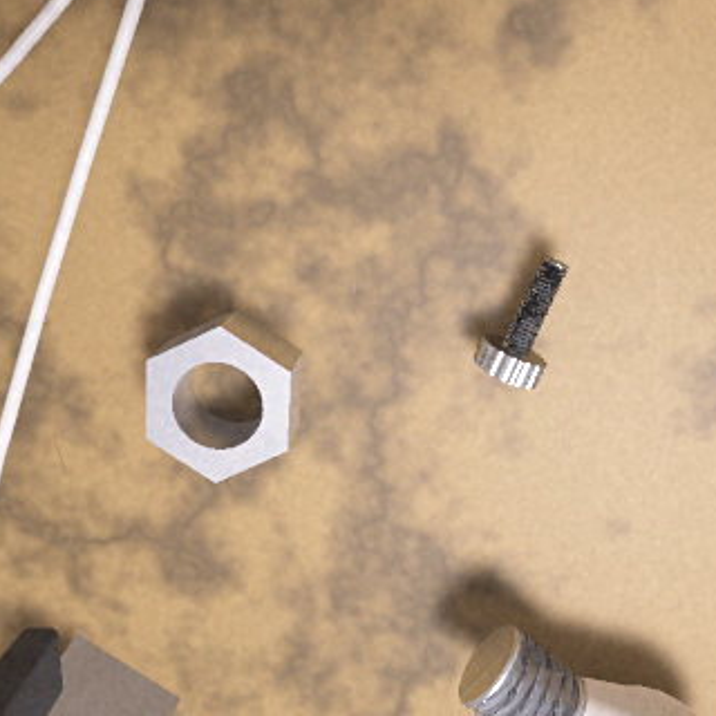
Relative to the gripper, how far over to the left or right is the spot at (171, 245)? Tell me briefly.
My estimate is 6.8 cm left.
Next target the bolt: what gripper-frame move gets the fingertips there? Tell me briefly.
2.8 cm right, 0.7 cm up and 13.4 cm forward, relative to the hand.
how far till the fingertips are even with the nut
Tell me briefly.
Something like 14.2 cm.
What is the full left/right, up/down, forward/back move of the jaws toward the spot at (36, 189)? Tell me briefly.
10.5 cm left, 4.7 cm up and 15.3 cm forward.
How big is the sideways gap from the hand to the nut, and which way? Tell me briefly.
That's 6.1 cm left.
